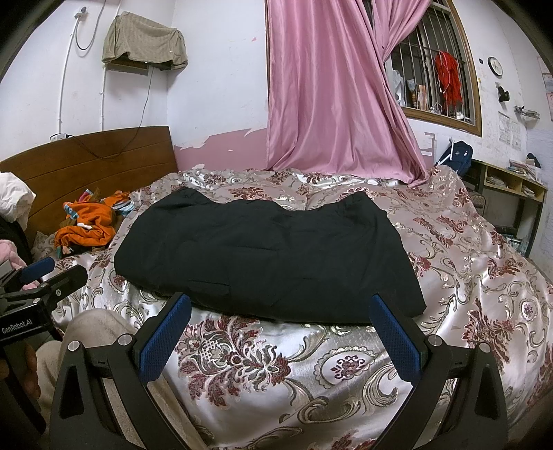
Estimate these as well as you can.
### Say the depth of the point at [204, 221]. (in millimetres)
It's roughly 374 millimetres from the lens.

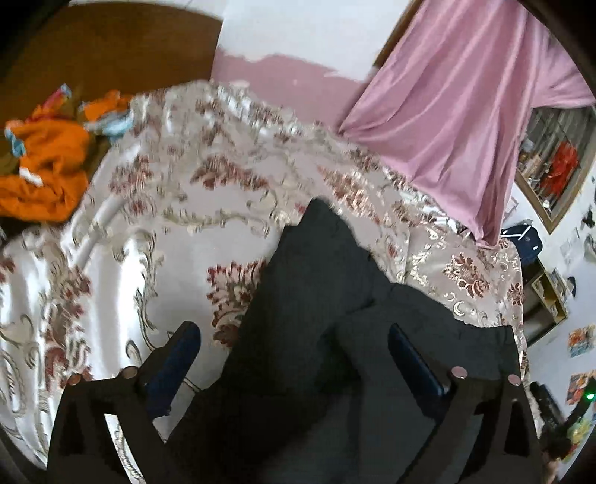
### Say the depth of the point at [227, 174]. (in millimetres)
It's roughly 386 millimetres from the lens.

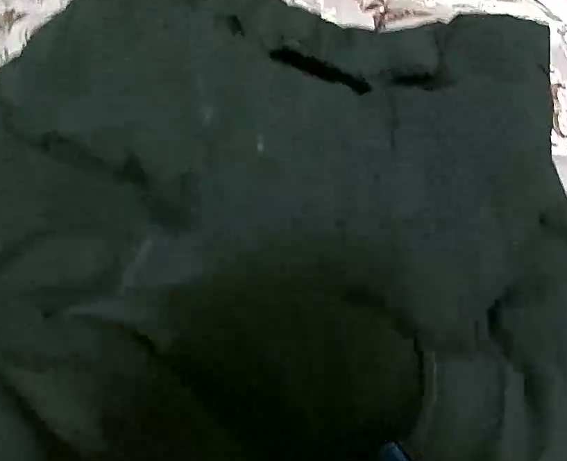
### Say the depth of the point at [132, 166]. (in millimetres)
It's roughly 269 millimetres from the lens.

